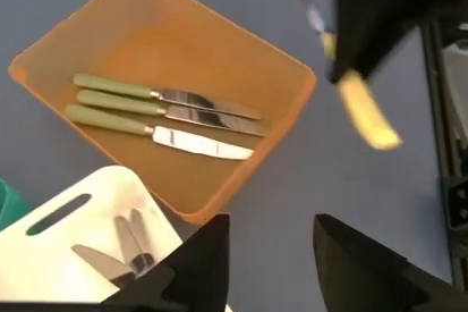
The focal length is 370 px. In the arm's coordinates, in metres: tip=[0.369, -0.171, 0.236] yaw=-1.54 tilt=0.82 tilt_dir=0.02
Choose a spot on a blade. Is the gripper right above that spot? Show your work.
Blade: at (181, 98)
Going straight down, the gripper lands at: (246, 309)
Error right in the image ≈ -0.070 m
Error up in the image ≈ 0.220 m
Image right, in the arm's axes = (cos(yaw), sin(yaw)) = (cos(-1.54), sin(-1.54)) = (0.031, -1.000)
Image up, in the arm's axes = (-sin(yaw), cos(yaw)) = (1.000, 0.031)
Move = error right × image right + error up × image up = -0.070 × (0.031, -1.000) + 0.220 × (1.000, 0.031) = (0.218, 0.077) m
New position = tip + move = (0.369, -0.171) + (0.218, 0.077) = (0.587, -0.094) m
Distance to move = √(0.218² + 0.077²) = 0.231 m
Lined up (within 0.02 m)? 0.231 ≥ 0.02, so no
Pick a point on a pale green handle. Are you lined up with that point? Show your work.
Pale green handle: at (86, 81)
Going straight down, the gripper lands at: (246, 309)
Error right in the image ≈ -0.178 m
Error up in the image ≈ 0.239 m
Image right, in the arm's axes = (cos(yaw), sin(yaw)) = (cos(-1.54), sin(-1.54)) = (0.031, -1.000)
Image up, in the arm's axes = (-sin(yaw), cos(yaw)) = (1.000, 0.031)
Move = error right × image right + error up × image up = -0.178 × (0.031, -1.000) + 0.239 × (1.000, 0.031) = (0.233, 0.185) m
New position = tip + move = (0.369, -0.171) + (0.233, 0.185) = (0.602, 0.014) m
Distance to move = √(0.233² + 0.185²) = 0.298 m
Lined up (within 0.02 m)? 0.298 ≥ 0.02, so no
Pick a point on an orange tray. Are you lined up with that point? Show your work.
Orange tray: at (146, 38)
Going straight down, the gripper lands at: (246, 309)
Error right in the image ≈ -0.120 m
Error up in the image ≈ 0.312 m
Image right, in the arm's axes = (cos(yaw), sin(yaw)) = (cos(-1.54), sin(-1.54)) = (0.031, -1.000)
Image up, in the arm's axes = (-sin(yaw), cos(yaw)) = (1.000, 0.031)
Move = error right × image right + error up × image up = -0.120 × (0.031, -1.000) + 0.312 × (1.000, 0.031) = (0.308, 0.130) m
New position = tip + move = (0.369, -0.171) + (0.308, 0.130) = (0.677, -0.041) m
Distance to move = √(0.308² + 0.130²) = 0.334 m
Lined up (within 0.02 m)? 0.334 ≥ 0.02, so no
